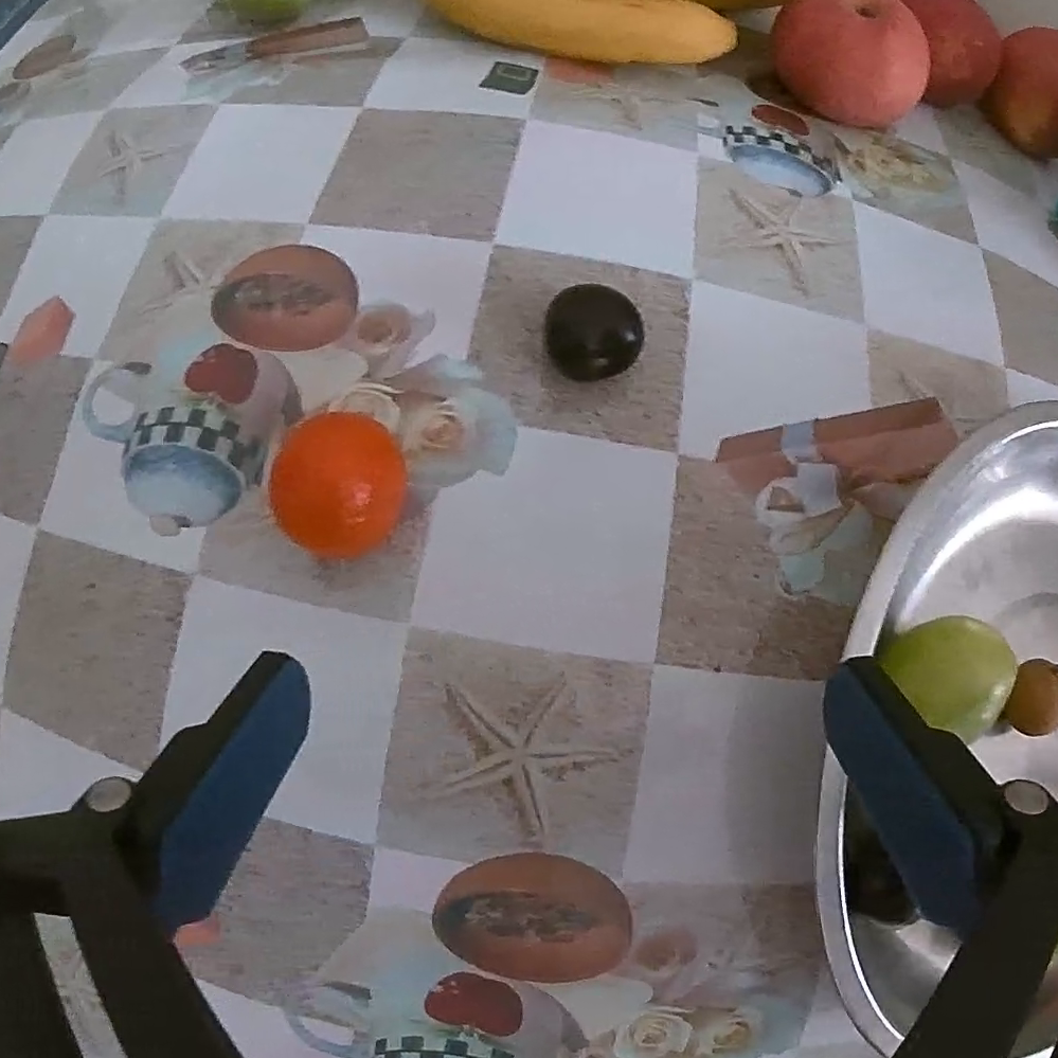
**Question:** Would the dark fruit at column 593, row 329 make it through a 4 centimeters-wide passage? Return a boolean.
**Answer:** True

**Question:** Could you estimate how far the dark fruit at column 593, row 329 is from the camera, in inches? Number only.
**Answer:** 7.0

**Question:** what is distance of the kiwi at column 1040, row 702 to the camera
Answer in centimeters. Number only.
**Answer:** 15.3

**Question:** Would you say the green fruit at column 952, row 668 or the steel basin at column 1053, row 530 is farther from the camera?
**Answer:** steel basin

